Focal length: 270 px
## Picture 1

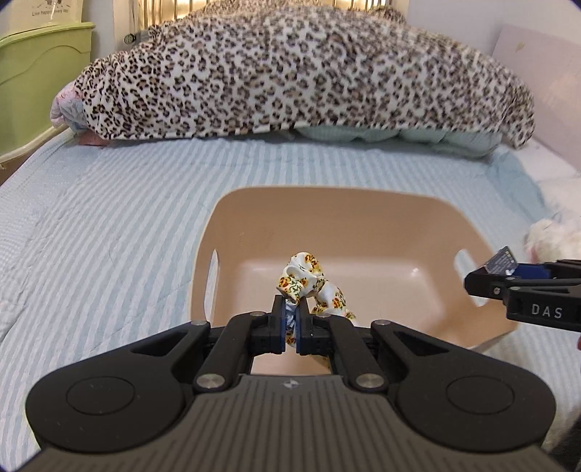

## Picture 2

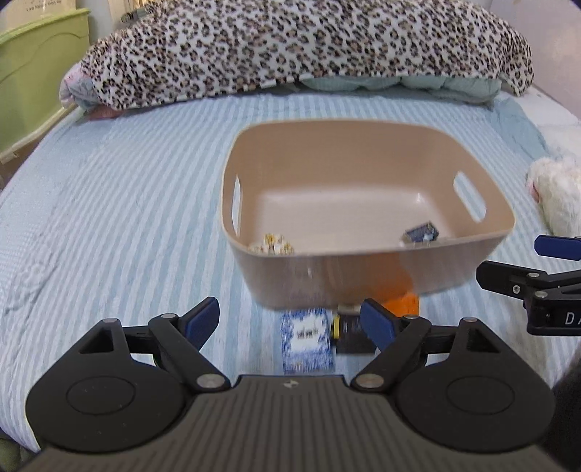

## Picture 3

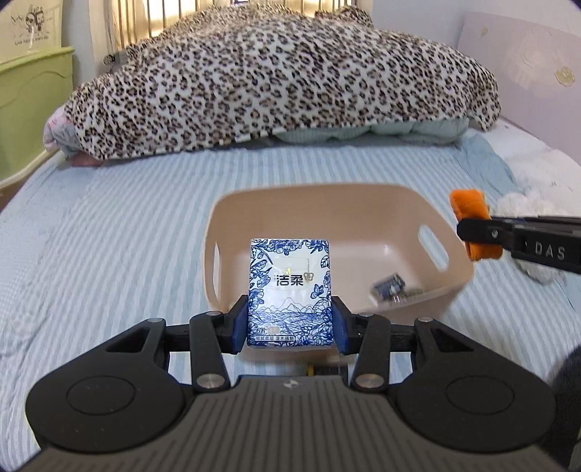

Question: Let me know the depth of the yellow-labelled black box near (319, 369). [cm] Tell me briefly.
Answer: 26.1 centimetres from the camera.

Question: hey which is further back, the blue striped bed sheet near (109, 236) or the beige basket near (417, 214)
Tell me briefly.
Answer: The farther one is the blue striped bed sheet.

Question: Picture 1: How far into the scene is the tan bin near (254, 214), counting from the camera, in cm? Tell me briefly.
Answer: Somewhere near 30.5 centimetres.

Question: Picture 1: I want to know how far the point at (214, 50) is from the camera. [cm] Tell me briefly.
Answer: It's roughly 54.1 centimetres from the lens.

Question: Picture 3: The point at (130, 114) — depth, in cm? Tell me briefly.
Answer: Approximately 60.2 centimetres.

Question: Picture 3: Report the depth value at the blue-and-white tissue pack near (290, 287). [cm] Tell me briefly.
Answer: Its depth is about 14.2 centimetres.

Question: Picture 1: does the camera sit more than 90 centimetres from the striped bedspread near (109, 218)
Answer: no

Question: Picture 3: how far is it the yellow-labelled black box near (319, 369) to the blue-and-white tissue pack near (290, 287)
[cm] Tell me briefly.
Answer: roughly 16.7 centimetres

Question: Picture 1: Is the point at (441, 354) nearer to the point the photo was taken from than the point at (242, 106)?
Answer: yes

